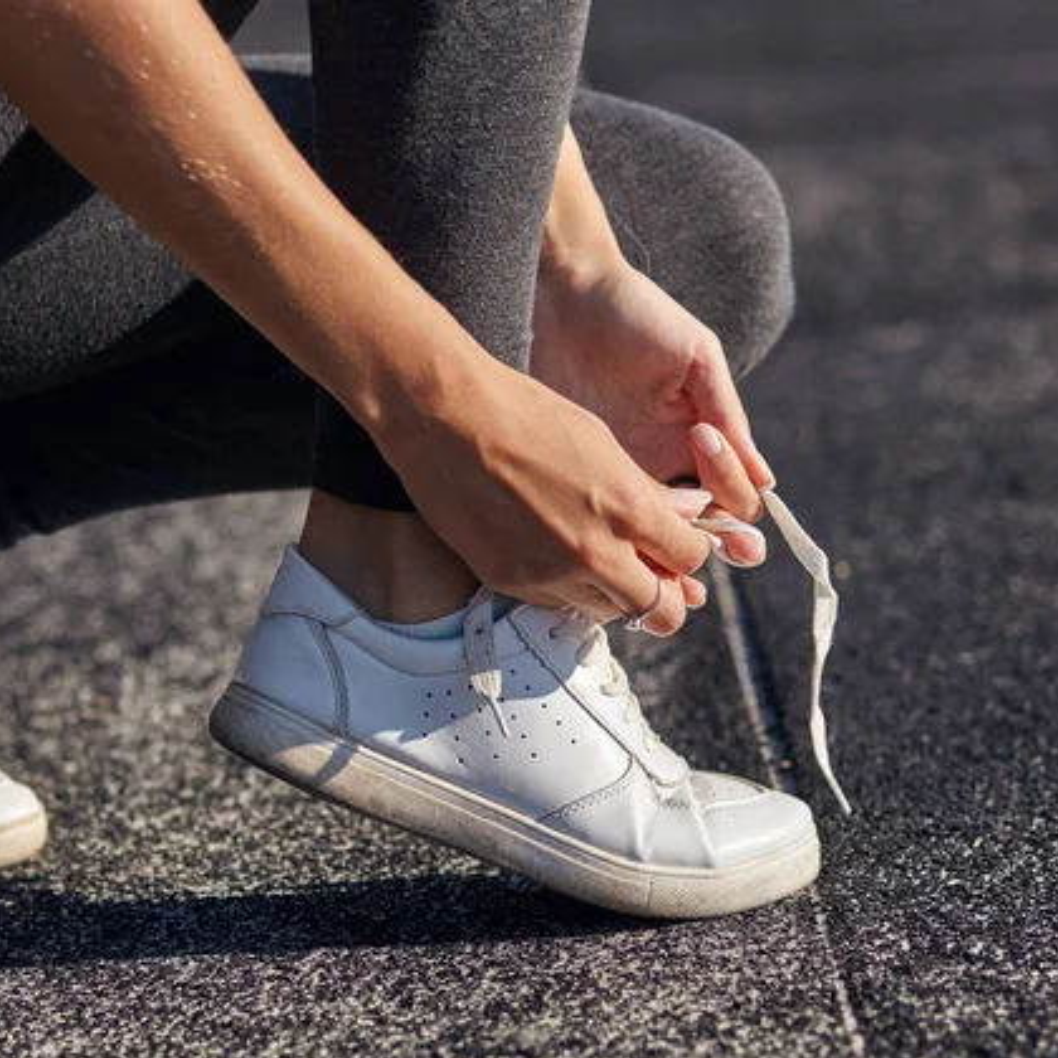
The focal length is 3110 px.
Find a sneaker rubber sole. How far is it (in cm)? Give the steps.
Location: (492, 819)
Edges: (210, 729), (789, 895)
Span in the image = sqrt((789 - 210)^2 + (895 - 729)^2) = 602 px
True span: about 25.3 cm
Distance = focal length * true span / span in the image = 3110 * 25.3 / 602 = 130.7 cm
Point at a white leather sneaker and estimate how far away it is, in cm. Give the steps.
Location: (505, 754)
Edges: (248, 648), (812, 875)
Span in the image = sqrt((812 - 248)^2 + (875 - 648)^2) = 608 px
True span: about 25.6 cm
Distance = focal length * true span / span in the image = 3110 * 25.6 / 608 = 130.9 cm
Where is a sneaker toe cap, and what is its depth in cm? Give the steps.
Location: (749, 817)
Edges: (693, 789), (814, 835)
Span in the image = sqrt((814 - 693)^2 + (835 - 789)^2) = 129 px
True span: about 5.5 cm
Distance = focal length * true span / span in the image = 3110 * 5.5 / 129 = 132.6 cm
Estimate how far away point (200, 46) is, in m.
1.152
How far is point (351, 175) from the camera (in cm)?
125.1
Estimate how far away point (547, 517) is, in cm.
122.4
